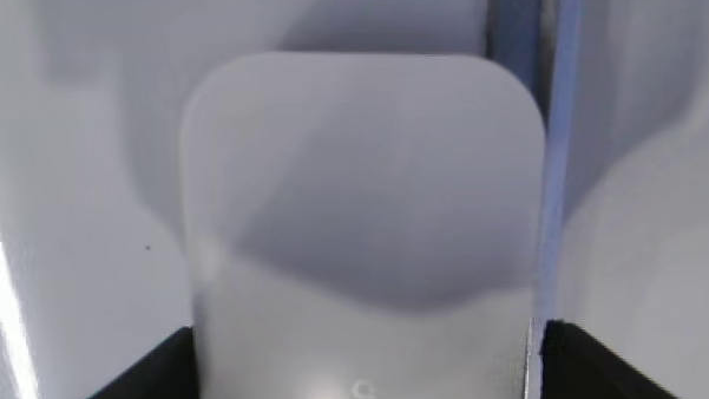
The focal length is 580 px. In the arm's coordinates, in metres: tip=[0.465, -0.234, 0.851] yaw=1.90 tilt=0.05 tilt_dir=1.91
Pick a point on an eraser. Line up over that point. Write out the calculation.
Eraser: pixel (360, 296)
Spot straight below the gripper: (374, 361)
Error right in the picture ≈ -0.003 m
Error up in the picture ≈ 0.023 m
Picture right, in the arm's axes = (cos(yaw), sin(yaw)) = (cos(1.90), sin(1.90)) = (-0.323, 0.946)
Picture up, in the arm's axes = (-sin(yaw), cos(yaw)) = (-0.946, -0.323)
Move = error right * picture right + error up * picture up = -0.003 * (-0.323, 0.946) + 0.023 * (-0.946, -0.323) = (-0.021, -0.010) m
Target = tip + move = (0.465, -0.234) + (-0.021, -0.010) = (0.444, -0.244) m
Length of the move = sqrt((-0.021)^2 + (-0.010)^2) = 0.023 m
Lined up before the move (within 0.02 m)? 0.023 >= 0.02, so no
